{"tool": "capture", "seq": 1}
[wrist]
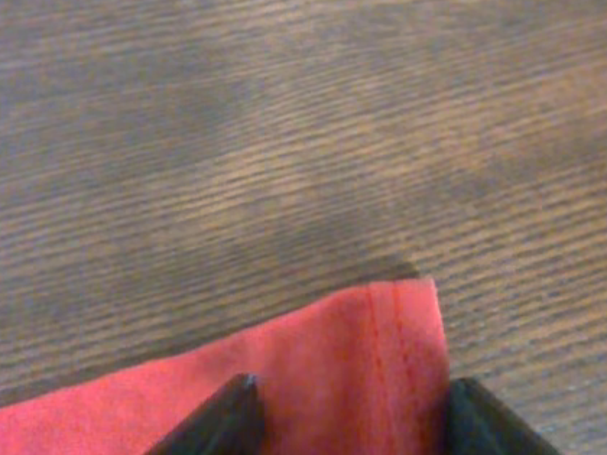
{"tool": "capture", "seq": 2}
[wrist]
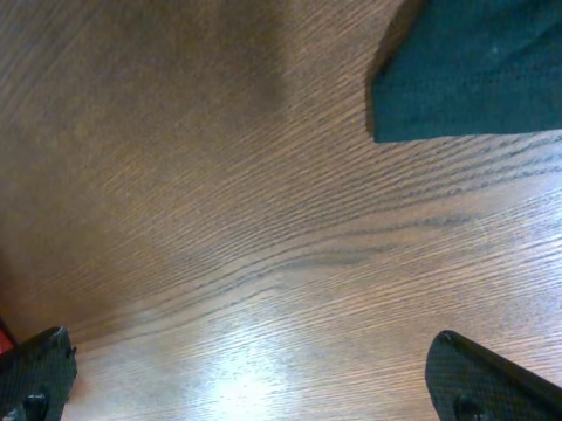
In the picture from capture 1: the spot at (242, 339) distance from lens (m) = 0.105
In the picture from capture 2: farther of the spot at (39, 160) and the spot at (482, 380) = spot at (39, 160)
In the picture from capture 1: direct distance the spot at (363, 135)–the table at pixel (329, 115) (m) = 0.011
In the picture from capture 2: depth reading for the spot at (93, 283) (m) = 0.265
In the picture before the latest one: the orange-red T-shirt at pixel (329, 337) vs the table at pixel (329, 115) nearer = orange-red T-shirt
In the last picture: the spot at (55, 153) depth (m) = 0.222
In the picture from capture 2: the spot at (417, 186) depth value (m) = 0.172
